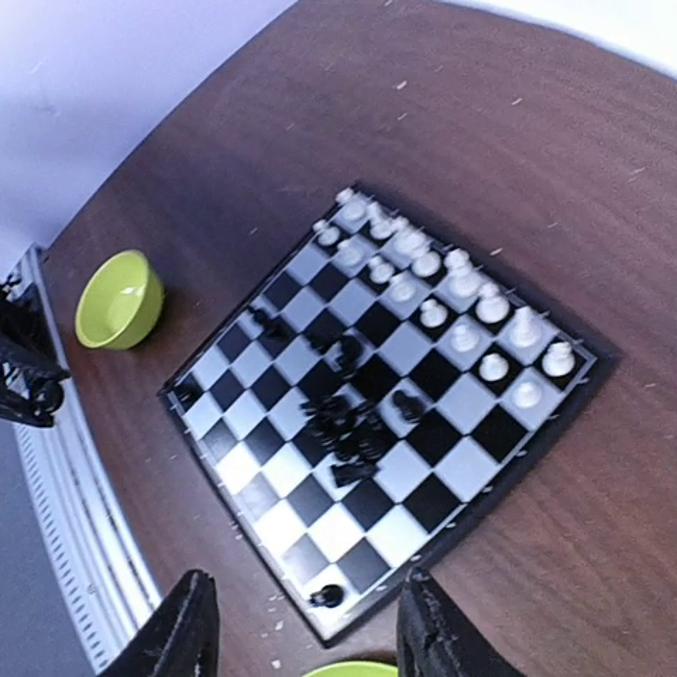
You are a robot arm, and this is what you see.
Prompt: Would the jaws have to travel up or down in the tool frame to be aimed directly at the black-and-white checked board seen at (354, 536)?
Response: down

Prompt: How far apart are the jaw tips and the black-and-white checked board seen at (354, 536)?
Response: approx. 9.3 inches

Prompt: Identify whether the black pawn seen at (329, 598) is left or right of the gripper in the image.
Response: right

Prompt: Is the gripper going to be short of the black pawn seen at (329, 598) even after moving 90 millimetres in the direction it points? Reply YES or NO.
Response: YES

